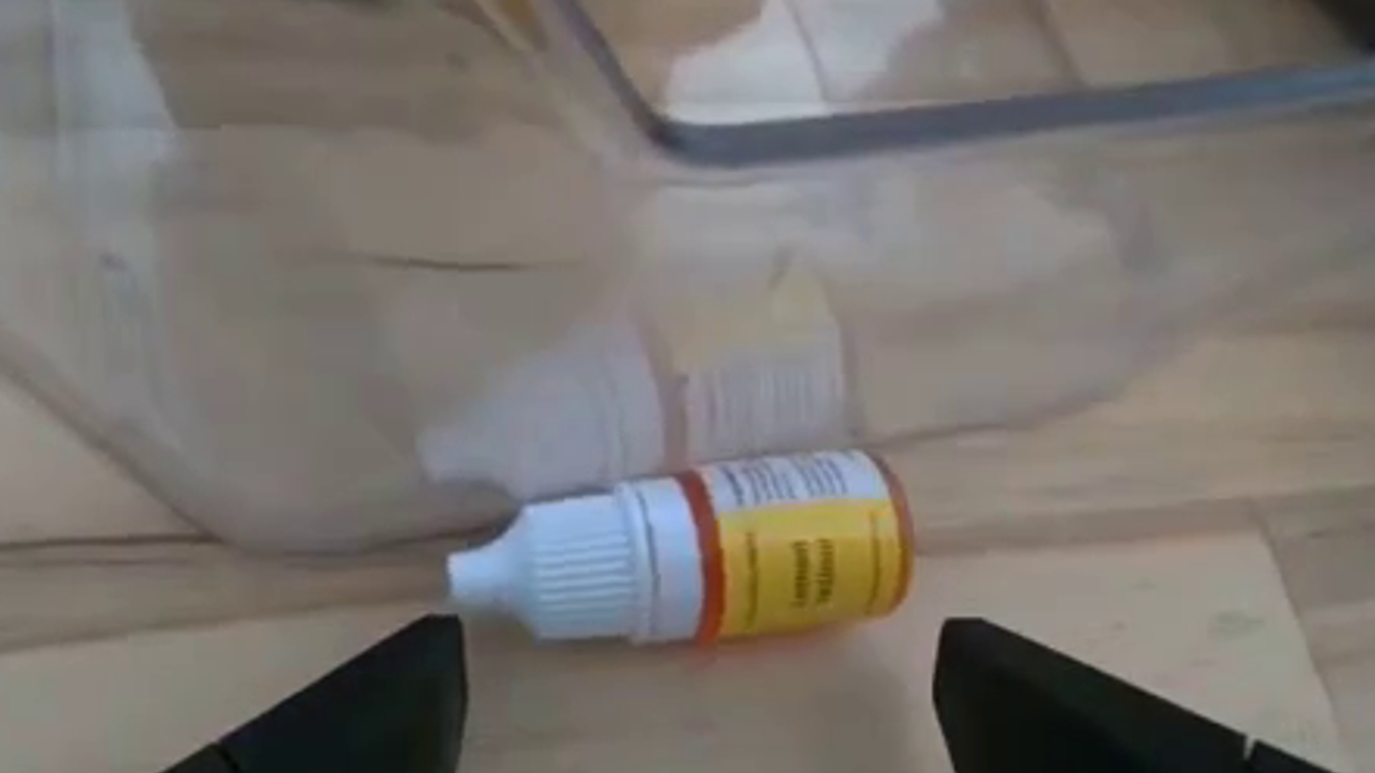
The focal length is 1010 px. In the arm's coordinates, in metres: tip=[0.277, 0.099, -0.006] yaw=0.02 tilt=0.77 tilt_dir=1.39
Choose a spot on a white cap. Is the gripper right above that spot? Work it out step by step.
White cap: pixel (556, 575)
Where the gripper would land: (709, 670)
Offset right in the image ≈ -0.019 m
Offset up in the image ≈ 0.006 m
Image right, in the arm's axes = (cos(yaw), sin(yaw)) = (cos(0.02), sin(0.02)) = (1.000, 0.020)
Image up, in the arm's axes = (-sin(yaw), cos(yaw)) = (-0.020, 1.000)
Move = offset right × image right + offset up × image up = -0.019 × (1.000, 0.020) + 0.006 × (-0.020, 1.000) = (-0.019, 0.006) m
Target = tip + move = (0.277, 0.099) + (-0.019, 0.006) = (0.258, 0.105) m
Distance to move = √((-0.019)² + 0.006²) = 0.01992 m
Lined up (within 0.02 m)? 0.01992 < 0.02, so yes
